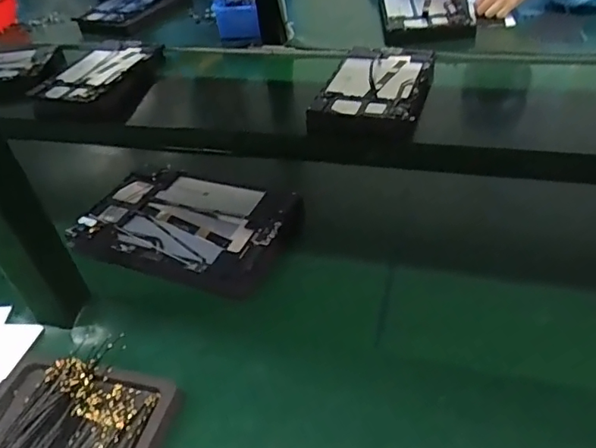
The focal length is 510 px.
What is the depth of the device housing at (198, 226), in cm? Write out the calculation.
Opposite edges: (82, 214), (282, 251)
True span ≈ 23.7 cm
Apparent span = √((282 − 82)² + (251 − 214)²) = 203 px
Distance = focal length × true span / apparent span = 510 × 23.7 / 203 = 59.5 cm
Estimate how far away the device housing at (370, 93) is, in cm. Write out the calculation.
Opposite edges: (306, 109), (423, 108)
True span ≈ 18.8 cm
Apparent span = √((423 − 306)² + (109 − 108)²) = 117 px
Distance = focal length × true span / apparent span = 510 × 18.8 / 117 = 81.9 cm
